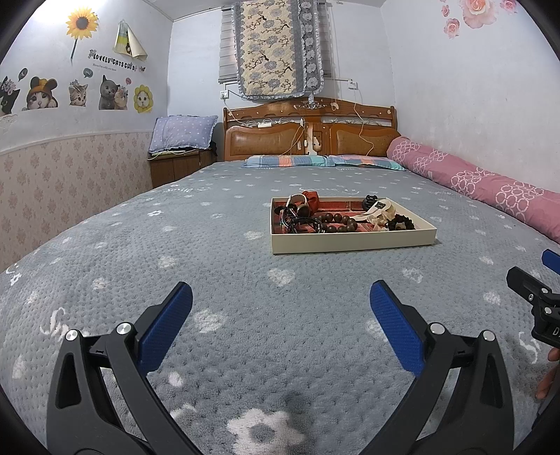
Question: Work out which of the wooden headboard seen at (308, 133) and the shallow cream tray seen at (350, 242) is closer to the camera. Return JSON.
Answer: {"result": "shallow cream tray"}

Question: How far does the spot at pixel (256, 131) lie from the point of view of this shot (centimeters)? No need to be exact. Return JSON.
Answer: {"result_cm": 196}

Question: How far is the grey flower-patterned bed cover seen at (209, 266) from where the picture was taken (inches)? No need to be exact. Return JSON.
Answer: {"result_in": 12}

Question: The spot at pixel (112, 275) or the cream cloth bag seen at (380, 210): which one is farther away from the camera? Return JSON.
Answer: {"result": "cream cloth bag seen at (380, 210)"}

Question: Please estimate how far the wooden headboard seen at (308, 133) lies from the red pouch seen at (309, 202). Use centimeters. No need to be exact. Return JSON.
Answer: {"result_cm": 164}

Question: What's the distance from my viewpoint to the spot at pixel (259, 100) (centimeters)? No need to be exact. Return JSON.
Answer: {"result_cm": 195}

